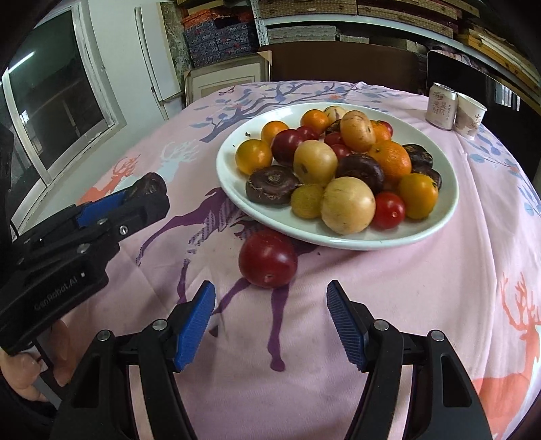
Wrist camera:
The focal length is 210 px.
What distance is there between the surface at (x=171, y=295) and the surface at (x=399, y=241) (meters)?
0.172
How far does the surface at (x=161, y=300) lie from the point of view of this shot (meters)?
0.148
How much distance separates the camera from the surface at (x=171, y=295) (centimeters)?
15.0
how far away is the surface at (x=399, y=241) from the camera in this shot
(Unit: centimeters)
11.0
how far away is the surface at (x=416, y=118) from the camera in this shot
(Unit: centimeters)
30.3
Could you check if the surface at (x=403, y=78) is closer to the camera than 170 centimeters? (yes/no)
Yes.
